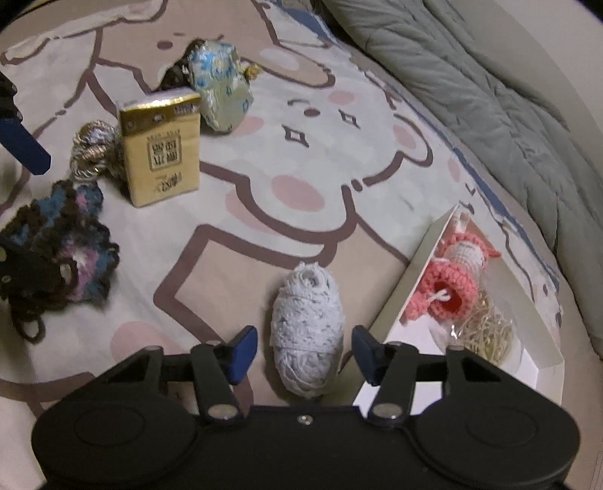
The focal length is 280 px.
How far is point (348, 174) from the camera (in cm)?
27.7
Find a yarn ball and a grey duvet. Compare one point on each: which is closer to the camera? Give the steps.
Yarn ball: at (306, 327), depth: about 15.4 cm
Grey duvet: at (518, 135), depth: about 48.8 cm
Depths: 15.4 < 48.8
Answer: yarn ball
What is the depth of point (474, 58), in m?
0.58
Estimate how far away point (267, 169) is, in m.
0.23
